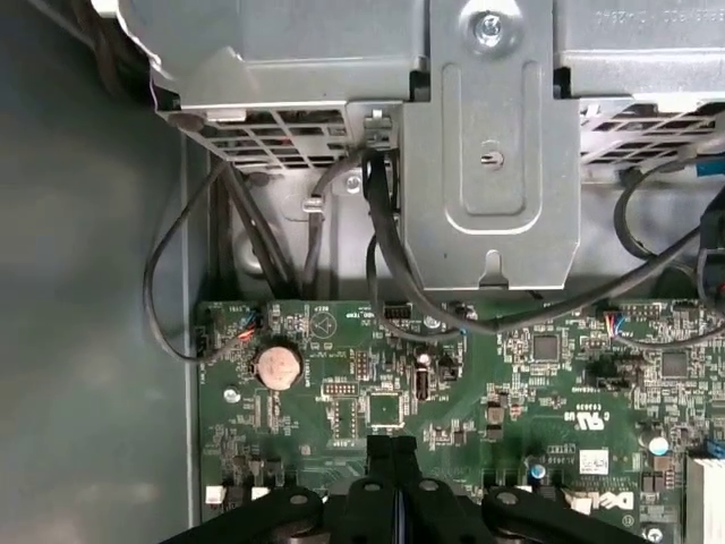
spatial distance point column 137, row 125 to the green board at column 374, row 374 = 14.2 cm
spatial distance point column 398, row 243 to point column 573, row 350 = 11.9 cm
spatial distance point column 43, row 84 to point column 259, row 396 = 14.7 cm
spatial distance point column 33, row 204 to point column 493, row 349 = 18.0 cm
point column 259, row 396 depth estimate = 21.2 cm
